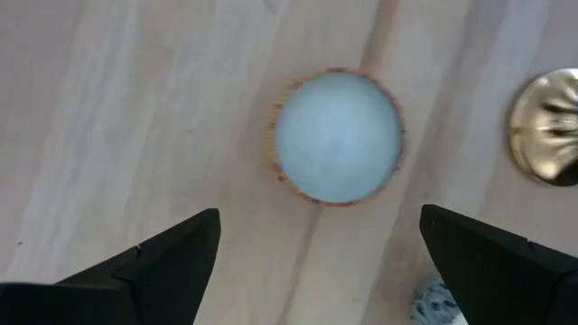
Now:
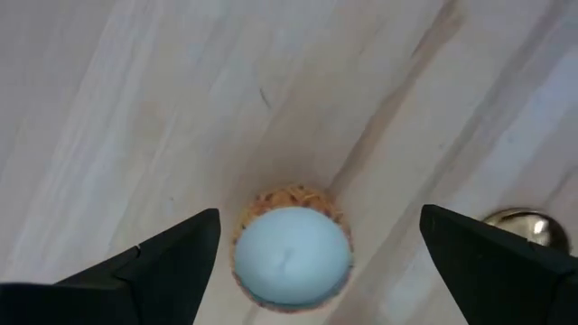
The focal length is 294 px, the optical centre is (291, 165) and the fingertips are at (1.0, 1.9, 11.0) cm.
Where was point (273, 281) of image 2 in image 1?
[323, 183]
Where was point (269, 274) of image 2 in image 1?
[318, 177]
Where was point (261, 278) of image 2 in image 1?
[310, 182]
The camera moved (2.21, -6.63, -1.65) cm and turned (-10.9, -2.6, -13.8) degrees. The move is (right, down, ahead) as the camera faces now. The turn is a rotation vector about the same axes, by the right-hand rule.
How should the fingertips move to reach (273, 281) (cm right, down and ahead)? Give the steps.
Same point in image 1: (323, 183)
Lens distortion: small
Without the rotation = (323, 183) rotated by (10.9, 2.6, 13.8) degrees = (338, 136)
Disparity in y = 136 - 281 = -145 px
Pixels from centre = 136 - 165 = -29 px
Depth = (focal length * move down - pixels from centre * move ahead) / disparity = (294 * (-6.63) - (-29) * (-1.65)) / (-145) = (-1949.22 - 47.85) / (-145) = -1997.07 / (-145) = 13.8 cm
Right of the camera = (x - centre x) * depth / focal length = (273 - 291) * 13.8 / 294 = -0.8 cm
Down from the camera = (y - centre y) * depth / focal length = (281 - 165) * 13.8 / 294 = 5.4 cm
From the fingertips = (right, down, depth) - fingertips = (-0.8, 5.4, 13.8) - (1.0, 1.9, 11.0) = (-1.8, 3.5, 2.8) cm
Between the fingers? no
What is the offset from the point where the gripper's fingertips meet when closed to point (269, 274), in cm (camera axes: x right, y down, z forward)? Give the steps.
Same point in image 1: (318, 177)
Lens distortion: small
Without the rotation = (318, 177) rotated by (10.9, 2.6, 13.8) degrees = (335, 129)
Disparity in y = 129 - 274 = -145 px
Pixels from centre = 129 - 165 = -36 px
Depth = (focal length * move down - pixels from centre * move ahead) / disparity = (294 * (-6.63) - (-36) * (-1.65)) / (-145) = (-1949.22 - 59.4) / (-145) = -2008.62 / (-145) = 13.9 cm
Right of the camera = (x - centre x) * depth / focal length = (269 - 291) * 13.9 / 294 = -1.0 cm
Down from the camera = (y - centre y) * depth / focal length = (274 - 165) * 13.9 / 294 = 5.2 cm
From the fingertips = (right, down, depth) - fingertips = (-1.0, 5.2, 13.9) - (1.0, 1.9, 11.0) = (-2.0, 3.3, 2.9) cm
Between the fingers? no
